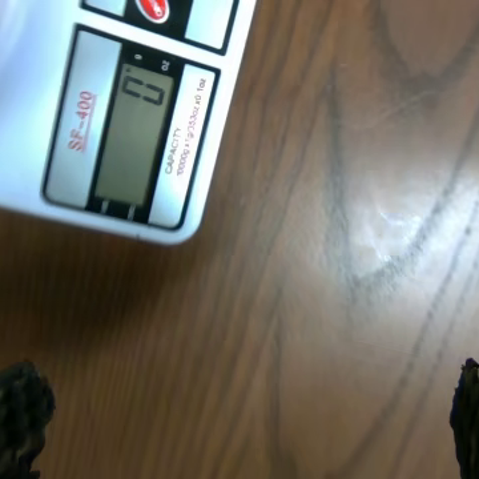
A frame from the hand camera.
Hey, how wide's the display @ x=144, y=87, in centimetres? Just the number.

2.0

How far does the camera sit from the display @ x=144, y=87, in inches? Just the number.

6.6

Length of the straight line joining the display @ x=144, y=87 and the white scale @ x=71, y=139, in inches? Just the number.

1.4

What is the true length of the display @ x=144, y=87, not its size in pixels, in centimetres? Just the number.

5.2

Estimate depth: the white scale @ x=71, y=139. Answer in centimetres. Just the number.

16.5

